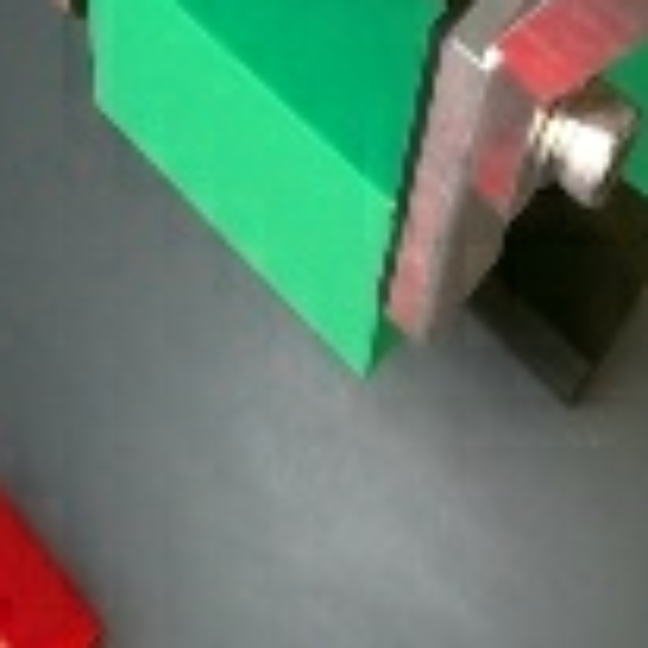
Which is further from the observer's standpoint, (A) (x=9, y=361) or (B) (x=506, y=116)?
(A) (x=9, y=361)

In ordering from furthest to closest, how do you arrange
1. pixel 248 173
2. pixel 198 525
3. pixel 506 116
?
1. pixel 198 525
2. pixel 248 173
3. pixel 506 116

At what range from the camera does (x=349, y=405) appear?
0.911 ft

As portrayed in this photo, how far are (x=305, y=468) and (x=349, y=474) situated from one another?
0.013 m

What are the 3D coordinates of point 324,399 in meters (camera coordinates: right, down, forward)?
(-0.001, 0.016, 0.279)

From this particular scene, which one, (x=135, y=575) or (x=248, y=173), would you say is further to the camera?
(x=135, y=575)

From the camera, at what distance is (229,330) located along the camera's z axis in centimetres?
28.7

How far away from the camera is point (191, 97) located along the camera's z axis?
0.517 feet

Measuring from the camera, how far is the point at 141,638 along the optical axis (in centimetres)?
28.5

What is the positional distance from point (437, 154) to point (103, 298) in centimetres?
19.2

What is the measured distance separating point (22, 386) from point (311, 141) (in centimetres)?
18.6

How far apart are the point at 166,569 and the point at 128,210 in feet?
0.269

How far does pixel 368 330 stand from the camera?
14.9 centimetres

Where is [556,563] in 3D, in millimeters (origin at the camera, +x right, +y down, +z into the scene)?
(59, 46, 262)

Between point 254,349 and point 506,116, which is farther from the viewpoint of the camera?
point 254,349

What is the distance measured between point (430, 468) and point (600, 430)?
4.4cm

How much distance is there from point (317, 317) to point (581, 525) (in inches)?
5.10

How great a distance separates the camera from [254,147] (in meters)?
0.152

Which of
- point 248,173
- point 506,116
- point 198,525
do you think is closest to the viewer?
point 506,116

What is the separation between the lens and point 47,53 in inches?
12.13

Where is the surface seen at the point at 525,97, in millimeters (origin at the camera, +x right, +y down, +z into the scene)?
(23, -19, 116)

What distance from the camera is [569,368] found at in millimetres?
218

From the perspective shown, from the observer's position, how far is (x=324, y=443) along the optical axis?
278mm
